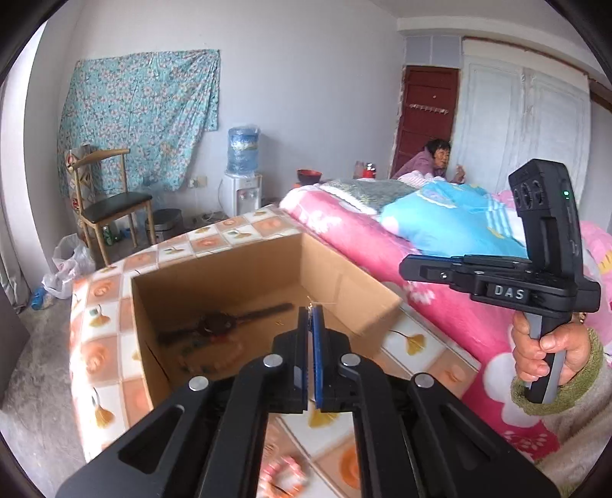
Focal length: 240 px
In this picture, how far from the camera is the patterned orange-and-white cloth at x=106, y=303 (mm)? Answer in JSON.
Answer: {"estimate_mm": 351}
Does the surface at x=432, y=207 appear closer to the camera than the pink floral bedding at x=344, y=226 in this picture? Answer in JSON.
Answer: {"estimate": true}
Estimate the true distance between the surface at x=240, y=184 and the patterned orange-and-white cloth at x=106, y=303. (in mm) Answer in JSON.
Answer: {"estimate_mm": 1783}
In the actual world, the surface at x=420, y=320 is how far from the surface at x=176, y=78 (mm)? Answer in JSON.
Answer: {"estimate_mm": 2207}
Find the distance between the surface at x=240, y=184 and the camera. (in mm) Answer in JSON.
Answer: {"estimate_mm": 1963}
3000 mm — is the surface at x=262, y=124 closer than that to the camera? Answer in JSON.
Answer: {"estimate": true}
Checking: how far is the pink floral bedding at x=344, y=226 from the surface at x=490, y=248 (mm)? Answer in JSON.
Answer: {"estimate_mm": 424}
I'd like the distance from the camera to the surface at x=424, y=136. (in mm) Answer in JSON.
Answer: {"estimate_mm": 2726}
